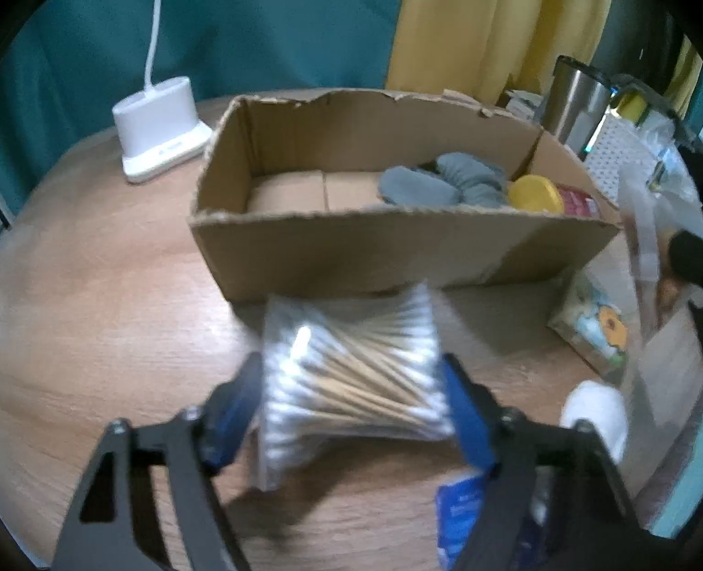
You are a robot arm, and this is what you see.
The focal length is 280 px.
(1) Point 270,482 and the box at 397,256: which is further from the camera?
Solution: The box at 397,256
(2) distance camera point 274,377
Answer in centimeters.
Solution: 9.5 centimeters
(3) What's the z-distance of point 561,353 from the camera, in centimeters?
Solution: 13.5 centimeters
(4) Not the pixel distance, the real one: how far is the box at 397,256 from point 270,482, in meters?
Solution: 0.105 meters
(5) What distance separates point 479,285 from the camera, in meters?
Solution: 0.158 meters
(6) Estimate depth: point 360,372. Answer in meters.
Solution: 0.099 meters
